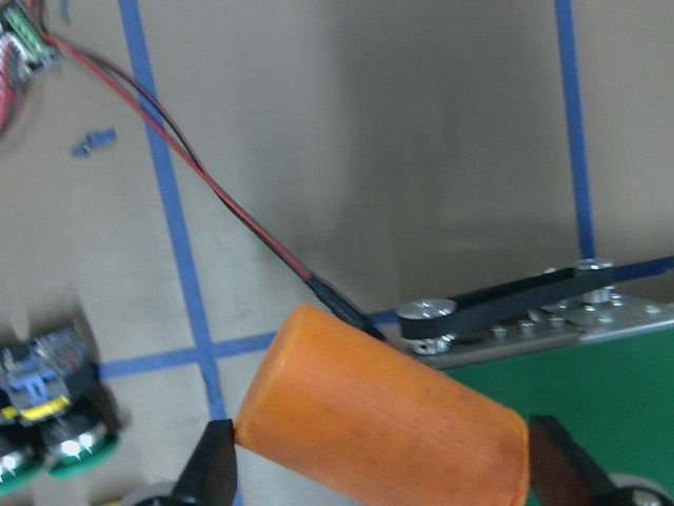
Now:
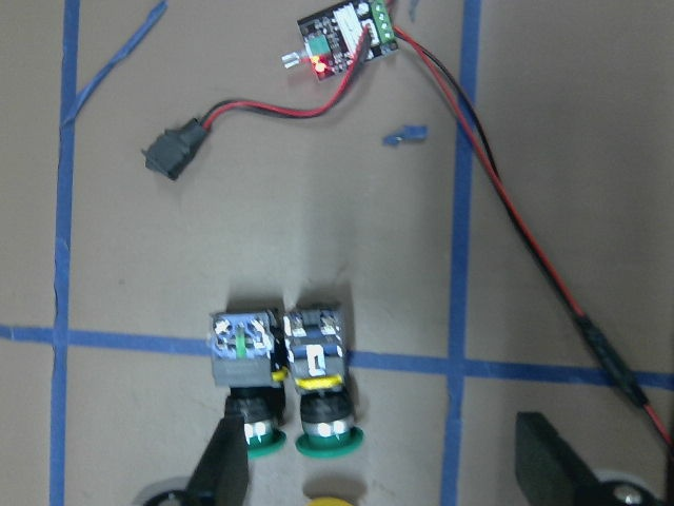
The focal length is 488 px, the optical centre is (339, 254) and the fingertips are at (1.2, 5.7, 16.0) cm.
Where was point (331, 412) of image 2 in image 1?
[69, 432]
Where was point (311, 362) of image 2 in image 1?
[31, 391]
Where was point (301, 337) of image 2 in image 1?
[15, 372]
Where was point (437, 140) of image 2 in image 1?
[128, 140]
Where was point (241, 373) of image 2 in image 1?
out of view
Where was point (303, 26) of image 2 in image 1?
out of view
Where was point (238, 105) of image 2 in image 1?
out of view
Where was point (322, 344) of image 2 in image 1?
[38, 372]
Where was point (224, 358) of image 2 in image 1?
out of view
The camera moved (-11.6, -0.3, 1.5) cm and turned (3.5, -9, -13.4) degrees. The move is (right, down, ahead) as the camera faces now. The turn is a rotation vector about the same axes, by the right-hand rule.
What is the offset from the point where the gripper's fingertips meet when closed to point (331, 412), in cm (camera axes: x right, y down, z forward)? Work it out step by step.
In image 1: (69, 432)
Lens distortion: small
Corrected for the turn = (69, 432) rotated by (-3.5, 9, 13.4) degrees = (123, 396)
Parallax in x = 123 - 331 = -208 px
Pixels from centre = 123 - 339 = -216 px
Depth = (focal length * move right - pixels from centre * move ahead) / parallax = (488 * (-11.6) - (-216) * 1.5) / (-208) = (-5660.8 - (-324)) / (-208) = -5336.8 / (-208) = 25.7 cm
Right of the camera = (x - centre x) * depth / focal length = (331 - 339) * 25.7 / 488 = -0.4 cm
Down from the camera = (y - centre y) * depth / focal length = (412 - 254) * 25.7 / 488 = 8.3 cm
Offset = (right, down, depth) - fingertips = (-0.4, 8.3, 25.7) - (1.2, 5.7, 16.0) = (-1.6, 2.6, 9.7) cm
Would closing now pinch that exact spot? no
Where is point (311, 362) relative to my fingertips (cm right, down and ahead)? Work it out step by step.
In image 1: (31, 391)
Lens distortion: small
Corrected for the turn = (31, 391) rotated by (-3.5, 9, 13.4) degrees = (101, 349)
Parallax in x = 101 - 311 = -210 px
Pixels from centre = 101 - 339 = -238 px
Depth = (focal length * move right - pixels from centre * move ahead) / parallax = (488 * (-11.6) - (-238) * 1.5) / (-210) = (-5660.8 - (-357)) / (-210) = -5303.8 / (-210) = 25.3 cm
Right of the camera = (x - centre x) * depth / focal length = (311 - 339) * 25.3 / 488 = -1.5 cm
Down from the camera = (y - centre y) * depth / focal length = (362 - 254) * 25.3 / 488 = 5.6 cm
Offset = (right, down, depth) - fingertips = (-1.5, 5.6, 25.3) - (1.2, 5.7, 16.0) = (-2.7, -0.1, 9.3) cm
Would closing now pinch that exact spot? no
